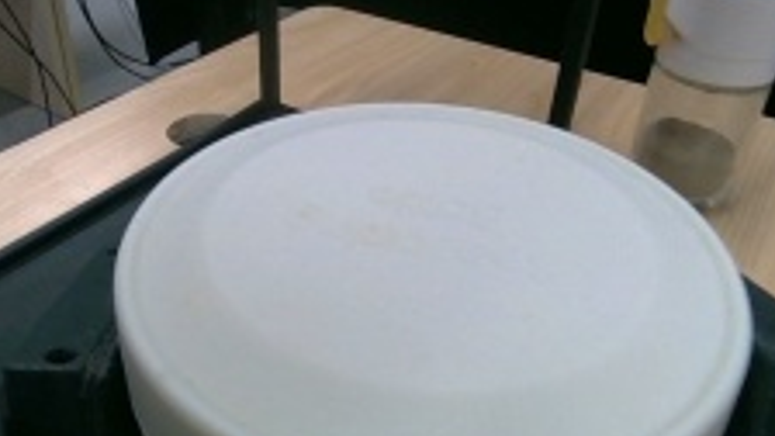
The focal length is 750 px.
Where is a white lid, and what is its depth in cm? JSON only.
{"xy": [434, 320], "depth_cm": 6.6}
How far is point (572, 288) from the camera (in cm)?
7.0
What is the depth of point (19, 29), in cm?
175.9
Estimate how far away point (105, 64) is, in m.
1.988
